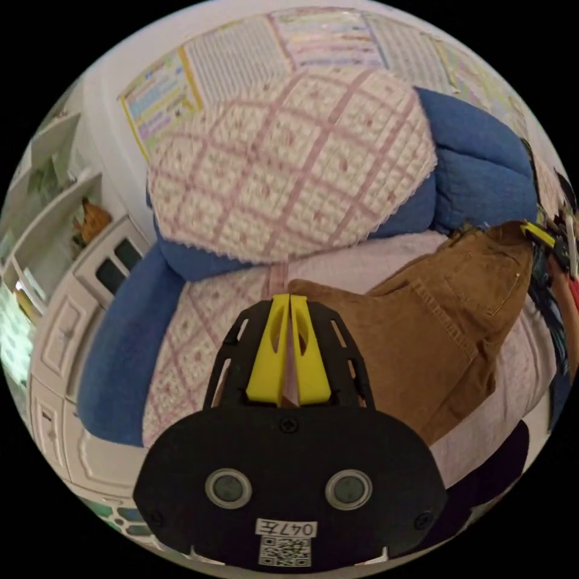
Measured from the camera, pixel [287, 174] is 54.2 cm away.
Pixel [376, 213] sits 59.8 cm from the camera.
The camera is separated from pixel [365, 317] by 51.9 cm.
Between pixel [266, 186] and pixel [225, 251], the one lying at greater depth is pixel [225, 251].
The camera sees pixel [392, 292] at a depth of 55.7 cm.
Pixel [286, 221] has a depth from the camera of 64.2 cm.
